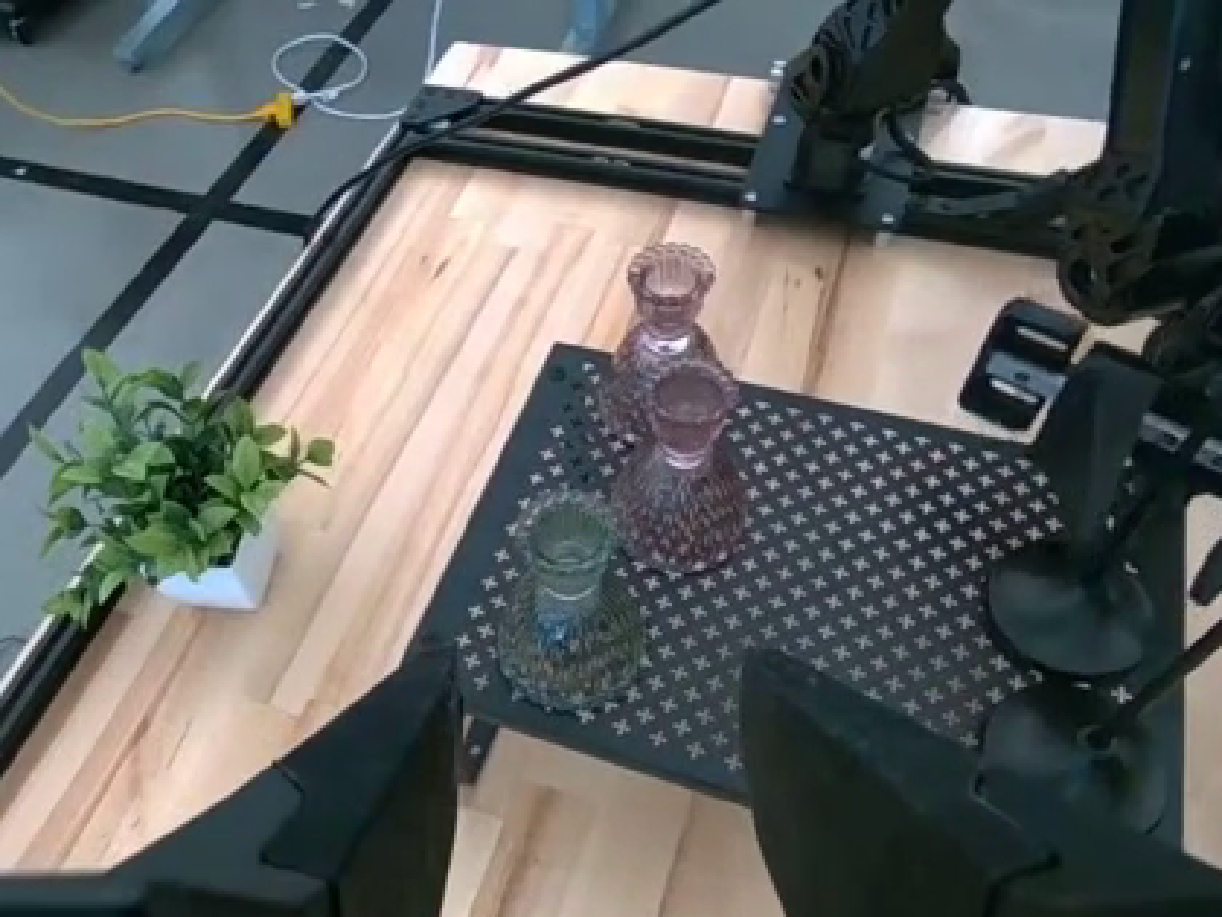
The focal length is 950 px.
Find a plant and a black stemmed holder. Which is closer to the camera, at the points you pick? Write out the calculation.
Plant: pixel (173, 470), depth ≈ 50.5 cm
Black stemmed holder: pixel (1066, 601), depth ≈ 41.2 cm
Comparison: 41.2 < 50.5
Answer: black stemmed holder
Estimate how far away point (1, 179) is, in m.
2.33
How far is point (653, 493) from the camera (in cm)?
42.3
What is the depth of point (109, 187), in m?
2.28
